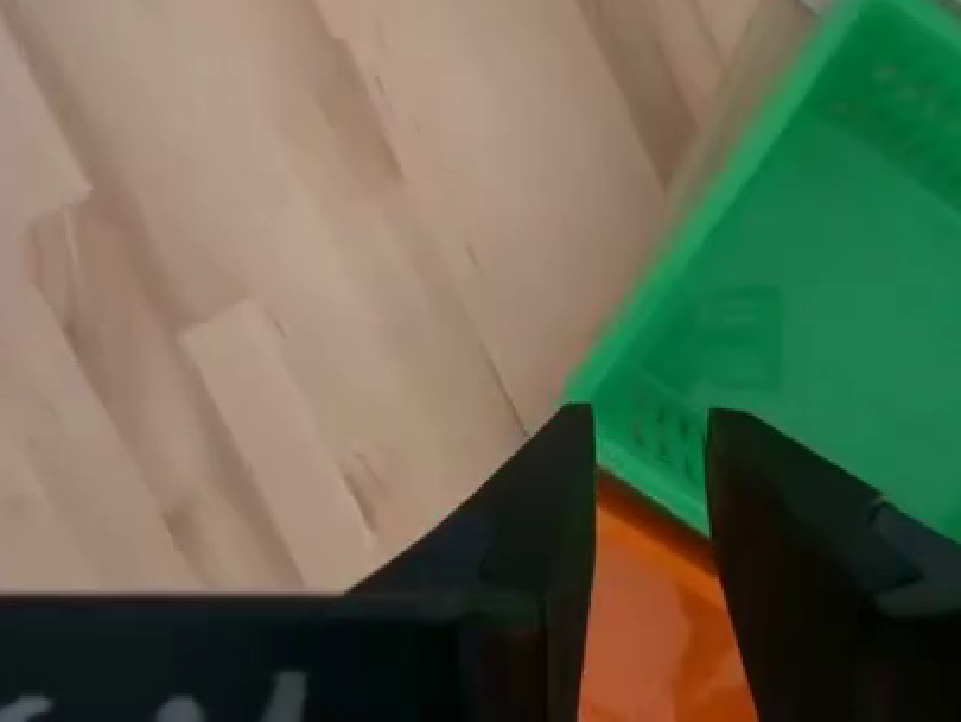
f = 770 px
Question: distance from camera to the green basket located at <947, 286>? Tell me briefly.
Answer: Around 21.5 cm.

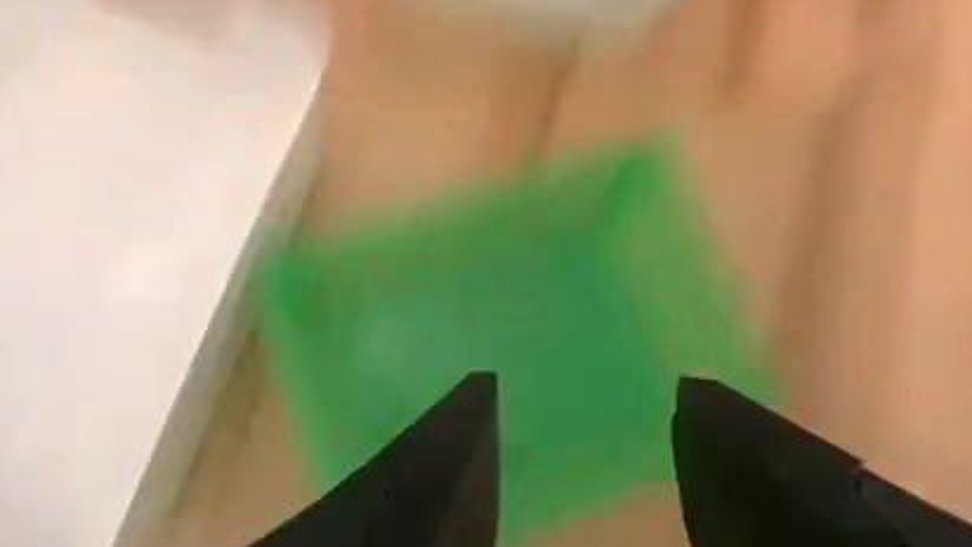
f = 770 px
Question: distance from camera to the green basket located at <553, 284>? Tell me briefly.
Answer: Around 31.8 cm.

